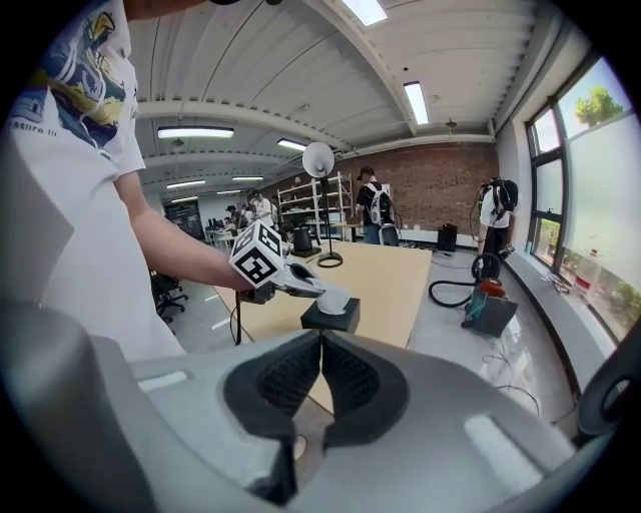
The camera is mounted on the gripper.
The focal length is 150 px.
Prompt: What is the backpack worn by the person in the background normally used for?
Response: Carrying belongings

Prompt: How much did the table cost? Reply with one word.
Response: Unknown

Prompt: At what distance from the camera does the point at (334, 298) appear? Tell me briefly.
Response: The point at (334, 298) is at a depth of 0.33 m.

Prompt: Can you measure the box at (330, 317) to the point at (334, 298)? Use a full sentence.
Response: Taking depth into account, the box at (330, 317) and the point at (334, 298) are 0.05 m apart.

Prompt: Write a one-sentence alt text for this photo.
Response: A gripper's view of a workshop-like room where a person in a white T-shirt holds a device with a black-and-white patterned cube by a wooden table.

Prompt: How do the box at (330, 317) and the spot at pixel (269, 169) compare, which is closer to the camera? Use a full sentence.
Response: In the depth comparison of the box at (330, 317) and the spot at pixel (269, 169), the closer one is the box at (330, 317).

